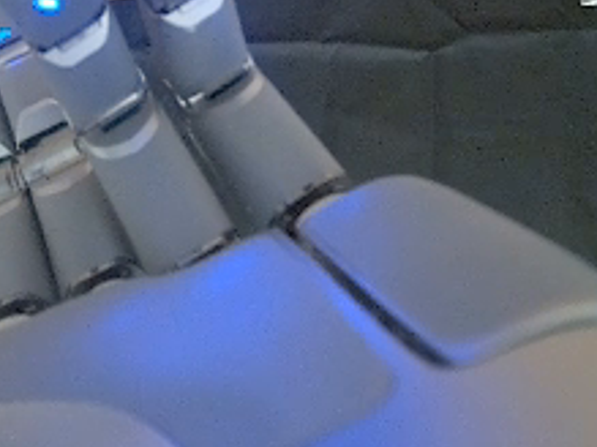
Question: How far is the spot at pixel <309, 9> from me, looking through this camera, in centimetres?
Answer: Seen from the camera, the spot at pixel <309, 9> lies at a depth of 61.4 centimetres.

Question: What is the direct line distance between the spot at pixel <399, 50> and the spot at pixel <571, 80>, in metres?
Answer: Measured point to point, the spot at pixel <399, 50> and the spot at pixel <571, 80> are 0.143 metres apart.

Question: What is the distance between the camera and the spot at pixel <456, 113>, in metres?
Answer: From where the picture was taken, the spot at pixel <456, 113> is about 0.635 metres away.

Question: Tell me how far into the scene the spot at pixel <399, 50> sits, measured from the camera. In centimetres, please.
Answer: Along the camera's viewing axis, the spot at pixel <399, 50> is 62.5 centimetres out.

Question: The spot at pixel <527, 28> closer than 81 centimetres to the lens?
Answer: yep

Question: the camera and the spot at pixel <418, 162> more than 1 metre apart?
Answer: nope

